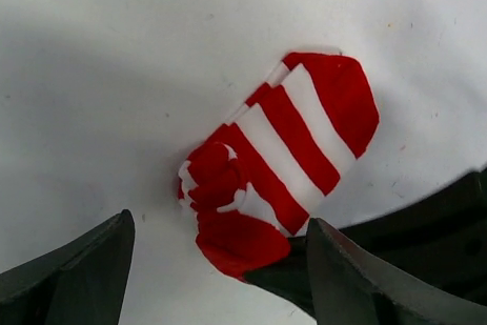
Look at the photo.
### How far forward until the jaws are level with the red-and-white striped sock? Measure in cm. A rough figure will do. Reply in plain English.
Estimated 7 cm.

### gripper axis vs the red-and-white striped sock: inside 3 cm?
no

